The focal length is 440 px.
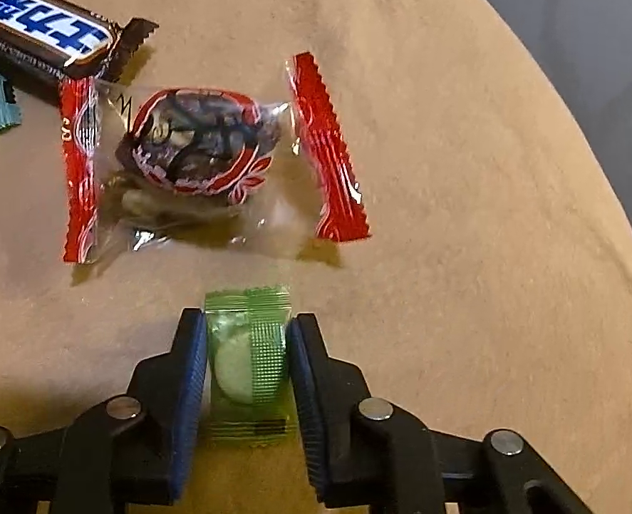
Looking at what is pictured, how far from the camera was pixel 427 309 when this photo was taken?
0.139 meters

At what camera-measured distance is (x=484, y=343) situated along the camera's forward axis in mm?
142

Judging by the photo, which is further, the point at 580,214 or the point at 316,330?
the point at 580,214

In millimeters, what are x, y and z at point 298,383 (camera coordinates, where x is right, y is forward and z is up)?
(-4, 102, -30)

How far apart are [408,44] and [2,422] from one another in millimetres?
198

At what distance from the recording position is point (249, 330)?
120 mm

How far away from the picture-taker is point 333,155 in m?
0.116

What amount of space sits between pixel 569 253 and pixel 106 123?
17.4 centimetres

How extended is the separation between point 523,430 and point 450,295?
0.197 ft

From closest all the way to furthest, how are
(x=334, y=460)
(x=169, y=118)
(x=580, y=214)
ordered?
(x=334, y=460), (x=169, y=118), (x=580, y=214)

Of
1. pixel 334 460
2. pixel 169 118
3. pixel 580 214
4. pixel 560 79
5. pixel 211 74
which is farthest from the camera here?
pixel 560 79

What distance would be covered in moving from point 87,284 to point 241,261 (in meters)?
0.047

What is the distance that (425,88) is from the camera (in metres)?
0.155

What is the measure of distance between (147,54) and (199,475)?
139 millimetres

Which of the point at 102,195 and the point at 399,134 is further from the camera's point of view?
the point at 399,134

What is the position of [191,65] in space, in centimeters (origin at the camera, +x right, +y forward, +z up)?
(-4.1, 13.5, 6.5)

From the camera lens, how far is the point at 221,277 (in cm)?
12.6

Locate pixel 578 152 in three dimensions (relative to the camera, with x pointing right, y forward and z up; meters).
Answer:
(0.123, 0.172, 0.043)

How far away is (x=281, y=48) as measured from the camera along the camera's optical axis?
145 millimetres

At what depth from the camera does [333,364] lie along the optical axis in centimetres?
10.1

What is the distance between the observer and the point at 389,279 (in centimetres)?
13.8

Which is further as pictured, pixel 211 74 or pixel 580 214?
pixel 580 214

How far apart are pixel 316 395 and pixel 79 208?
0.076 meters
